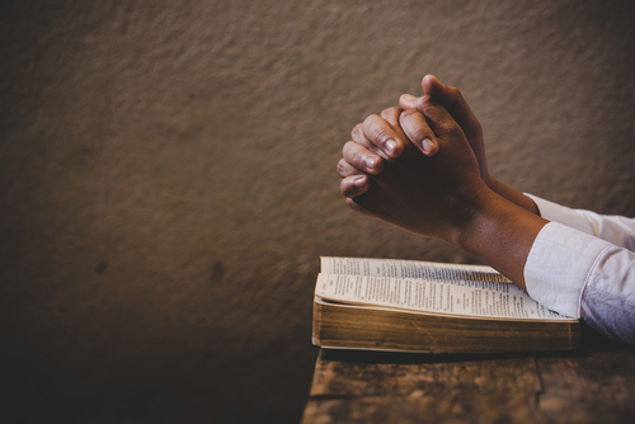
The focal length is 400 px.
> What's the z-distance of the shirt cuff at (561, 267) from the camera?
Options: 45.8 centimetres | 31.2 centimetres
31.2 centimetres
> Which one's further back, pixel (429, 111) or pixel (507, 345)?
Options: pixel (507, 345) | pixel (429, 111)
pixel (429, 111)
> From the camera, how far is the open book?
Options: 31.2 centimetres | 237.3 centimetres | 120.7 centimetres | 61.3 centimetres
31.2 centimetres
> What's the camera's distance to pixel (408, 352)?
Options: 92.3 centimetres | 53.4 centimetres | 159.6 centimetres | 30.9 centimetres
30.9 centimetres
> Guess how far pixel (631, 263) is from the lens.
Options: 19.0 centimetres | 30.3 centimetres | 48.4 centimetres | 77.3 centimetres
30.3 centimetres
